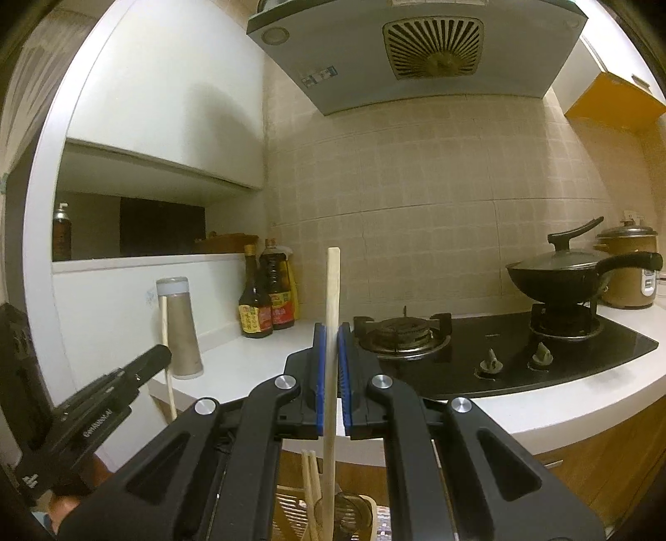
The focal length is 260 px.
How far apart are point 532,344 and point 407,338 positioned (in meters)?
0.28

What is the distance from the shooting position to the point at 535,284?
417mm

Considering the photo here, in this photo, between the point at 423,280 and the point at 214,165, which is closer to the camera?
the point at 214,165

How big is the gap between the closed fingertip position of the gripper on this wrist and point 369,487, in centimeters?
30.0

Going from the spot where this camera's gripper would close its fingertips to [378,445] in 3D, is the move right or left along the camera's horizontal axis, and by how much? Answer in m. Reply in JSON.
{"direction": "right", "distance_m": 0.053}

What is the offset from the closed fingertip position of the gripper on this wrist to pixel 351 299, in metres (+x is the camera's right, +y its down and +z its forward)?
(0.068, 0.062, 0.743)

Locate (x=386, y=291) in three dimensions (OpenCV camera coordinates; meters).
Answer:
(0.181, 0.066, 0.830)

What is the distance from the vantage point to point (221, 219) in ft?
3.33

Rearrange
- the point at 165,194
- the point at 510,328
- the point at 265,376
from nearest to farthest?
the point at 265,376, the point at 510,328, the point at 165,194

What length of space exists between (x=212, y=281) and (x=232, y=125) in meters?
0.55

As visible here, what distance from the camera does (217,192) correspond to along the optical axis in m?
0.86

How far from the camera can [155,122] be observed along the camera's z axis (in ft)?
1.48

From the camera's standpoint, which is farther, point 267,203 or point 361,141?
point 267,203

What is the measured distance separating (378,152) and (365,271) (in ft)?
1.37

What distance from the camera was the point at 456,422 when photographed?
0.193ft

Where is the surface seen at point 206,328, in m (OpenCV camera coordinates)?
(-0.343, 0.156, 0.630)

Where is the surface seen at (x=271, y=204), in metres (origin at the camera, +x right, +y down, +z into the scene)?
(-0.235, -0.257, 0.955)

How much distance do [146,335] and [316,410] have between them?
560 millimetres

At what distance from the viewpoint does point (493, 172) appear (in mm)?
676

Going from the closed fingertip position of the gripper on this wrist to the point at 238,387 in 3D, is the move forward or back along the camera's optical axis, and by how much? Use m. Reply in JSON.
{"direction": "forward", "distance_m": 0.276}

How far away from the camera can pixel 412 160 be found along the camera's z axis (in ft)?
2.52

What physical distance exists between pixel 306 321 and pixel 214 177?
583 millimetres

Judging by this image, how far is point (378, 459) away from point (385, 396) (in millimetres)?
258

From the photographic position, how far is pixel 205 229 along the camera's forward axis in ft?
3.45

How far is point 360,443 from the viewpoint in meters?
0.25

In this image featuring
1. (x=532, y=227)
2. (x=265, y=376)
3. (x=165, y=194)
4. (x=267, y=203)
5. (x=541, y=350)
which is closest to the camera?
(x=541, y=350)

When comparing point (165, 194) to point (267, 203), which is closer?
point (165, 194)
